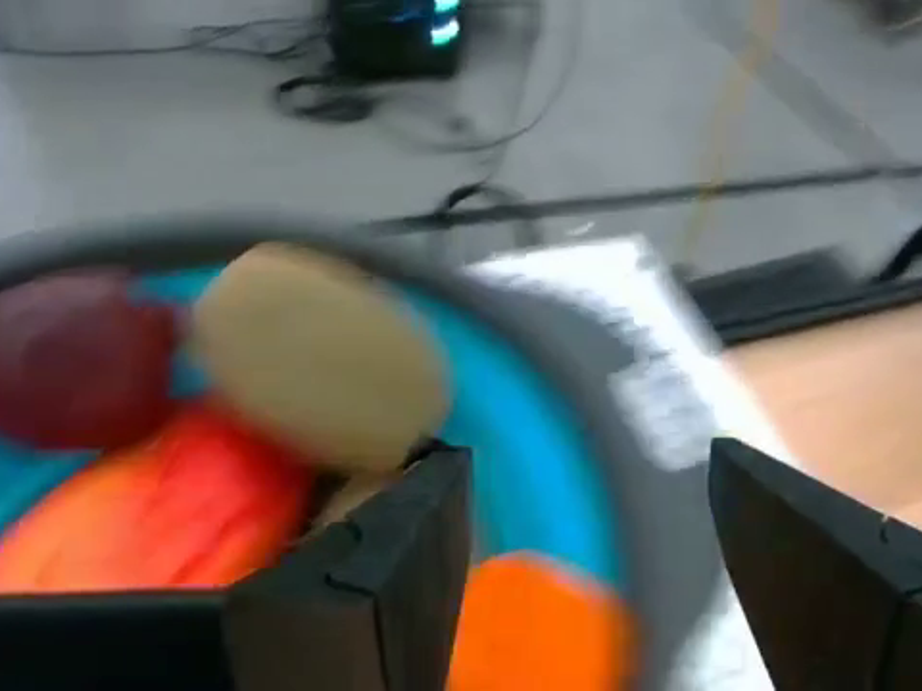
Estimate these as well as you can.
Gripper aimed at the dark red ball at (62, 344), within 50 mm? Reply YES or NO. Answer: NO
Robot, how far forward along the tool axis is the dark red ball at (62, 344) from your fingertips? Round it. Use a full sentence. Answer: The forward offset of the dark red ball at (62, 344) from the gripper's fingertips along the tool axis is 0.04 m.
